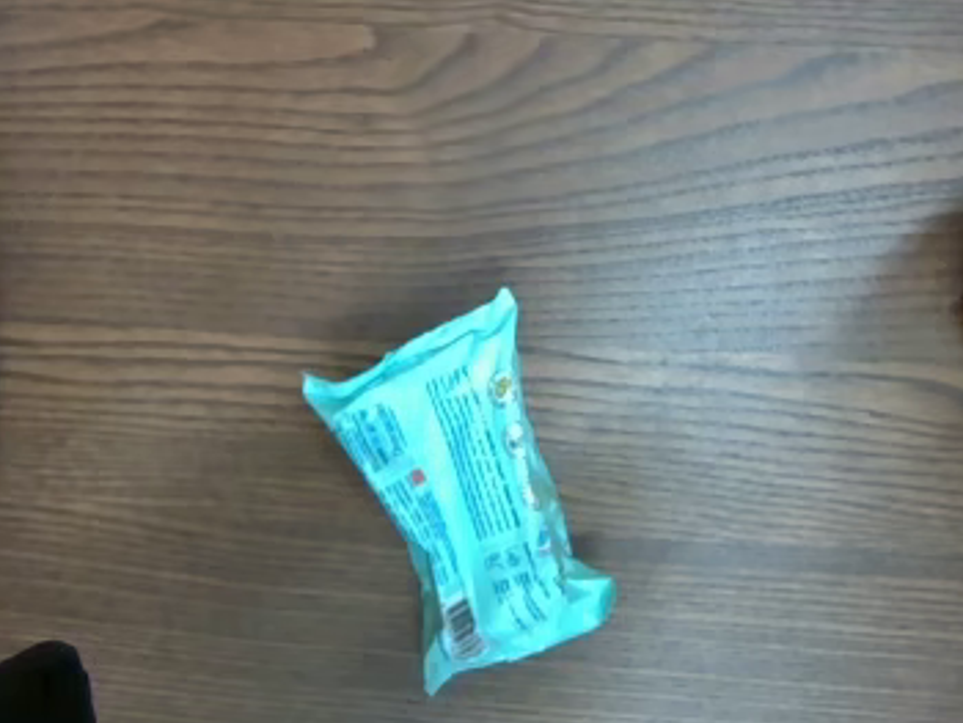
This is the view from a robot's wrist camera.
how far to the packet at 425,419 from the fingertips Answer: Approximately 22.5 cm.
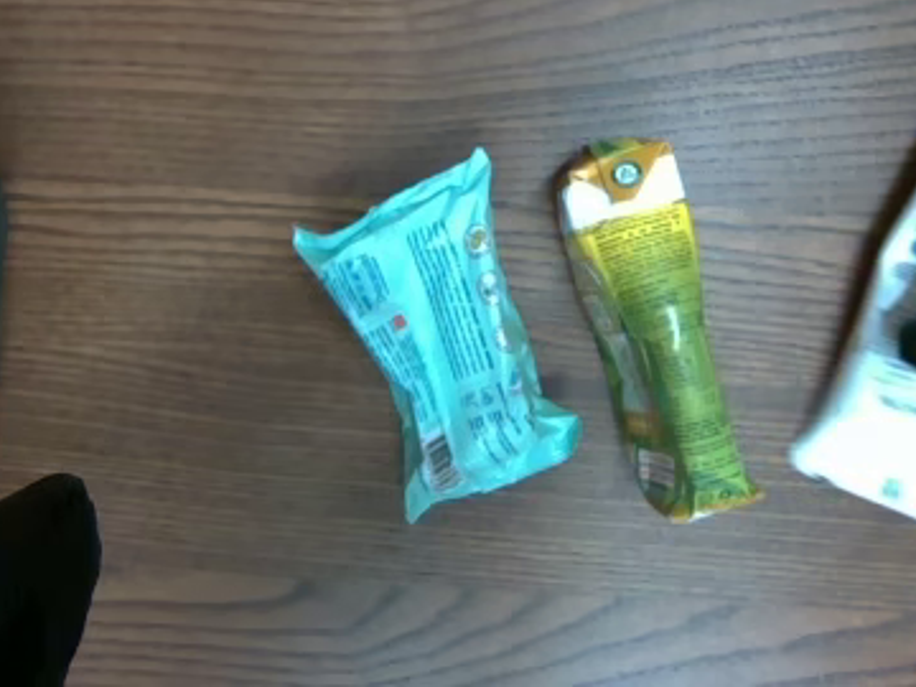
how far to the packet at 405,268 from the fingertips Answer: Approximately 22.5 cm.
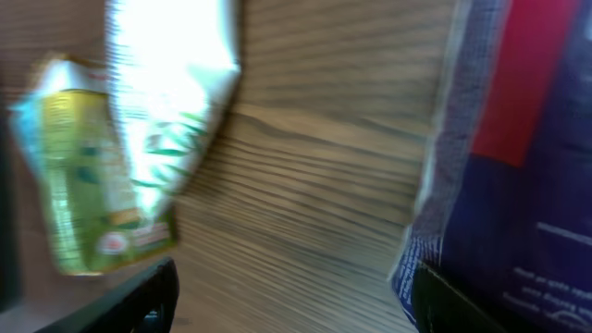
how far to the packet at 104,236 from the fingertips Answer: Approximately 14.3 cm.
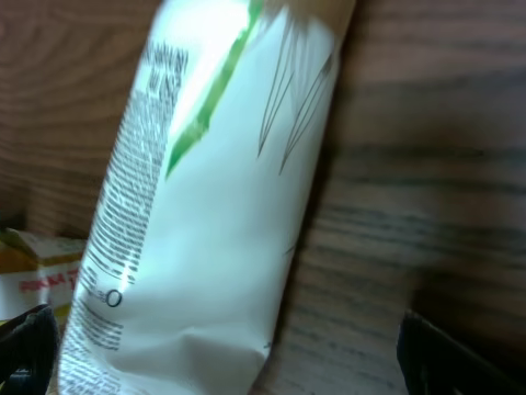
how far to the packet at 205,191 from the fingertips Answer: Approximately 3.7 cm.
